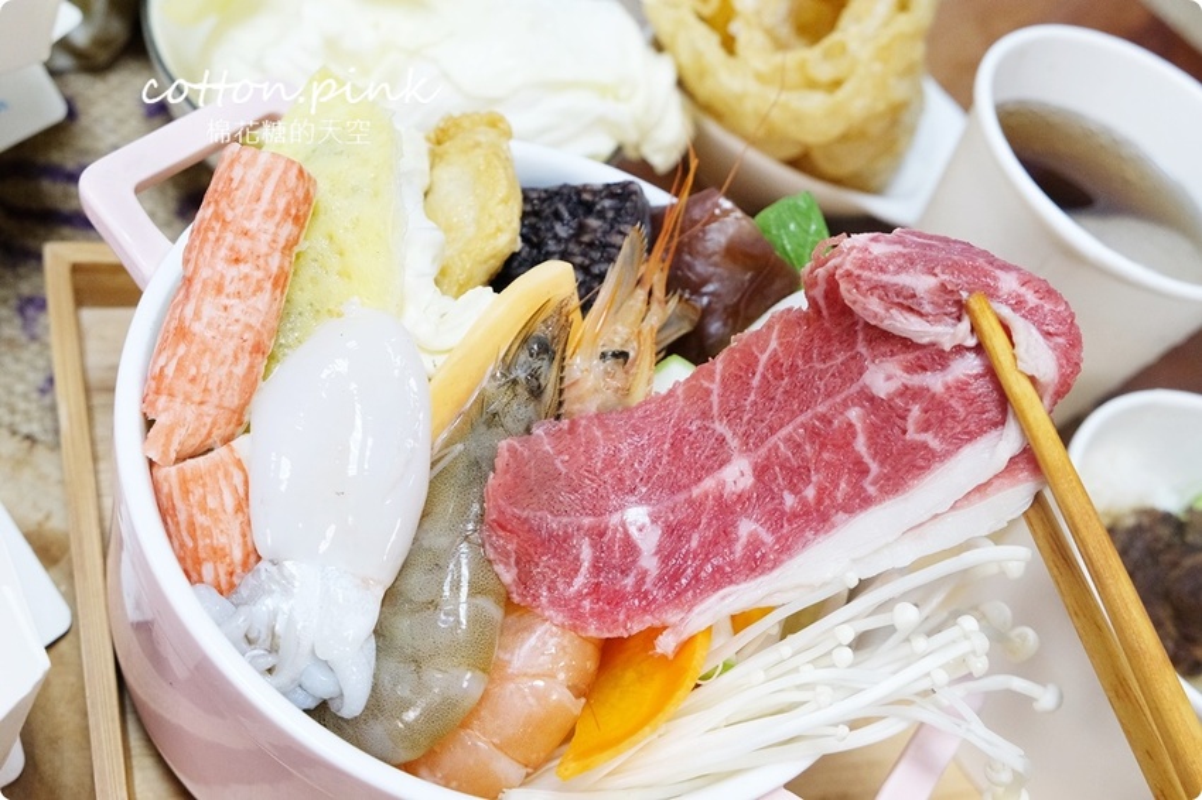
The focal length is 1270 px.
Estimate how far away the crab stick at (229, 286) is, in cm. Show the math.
Edge pixels: (268, 151), (173, 464)
Physical size ≈ 7.3 cm
Apparent size = √((268 − 173)² + (464 − 151)²) = 327 px
Distance from the camera = focal length × physical size ÷ apparent size = 1270 × 7.3 ÷ 327 = 28.4 cm
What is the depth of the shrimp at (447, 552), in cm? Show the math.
Edge pixels: (572, 302), (370, 755)
Physical size ≈ 10.4 cm
Apparent size = √((572 − 370)² + (755 − 302)²) = 496 px
Distance from the camera = focal length × physical size ÷ apparent size = 1270 × 10.4 ÷ 496 = 26.6 cm
